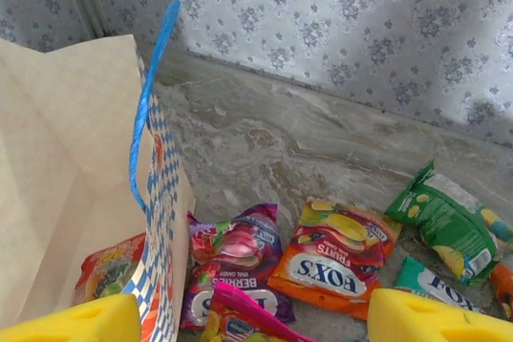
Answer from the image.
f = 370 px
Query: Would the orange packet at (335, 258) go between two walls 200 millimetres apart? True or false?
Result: true
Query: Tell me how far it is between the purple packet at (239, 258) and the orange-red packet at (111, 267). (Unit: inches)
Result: 5.7 inches
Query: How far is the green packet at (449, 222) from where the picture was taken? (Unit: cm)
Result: 45.5 centimetres
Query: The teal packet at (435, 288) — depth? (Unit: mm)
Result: 423 millimetres
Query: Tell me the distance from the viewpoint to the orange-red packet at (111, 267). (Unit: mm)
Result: 395 millimetres
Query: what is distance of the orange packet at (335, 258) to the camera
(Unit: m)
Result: 0.446 metres
